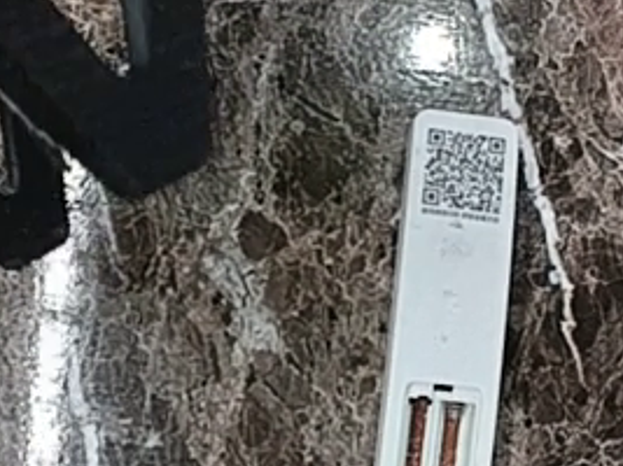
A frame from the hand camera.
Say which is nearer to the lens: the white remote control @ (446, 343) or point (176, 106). Point (176, 106)
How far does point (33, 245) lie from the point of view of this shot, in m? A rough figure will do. About 0.14m
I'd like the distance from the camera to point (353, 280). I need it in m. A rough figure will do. About 0.27m
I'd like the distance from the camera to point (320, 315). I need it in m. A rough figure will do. About 0.26m
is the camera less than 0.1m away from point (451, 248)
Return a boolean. False
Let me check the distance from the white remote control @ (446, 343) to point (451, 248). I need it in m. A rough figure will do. About 0.03m
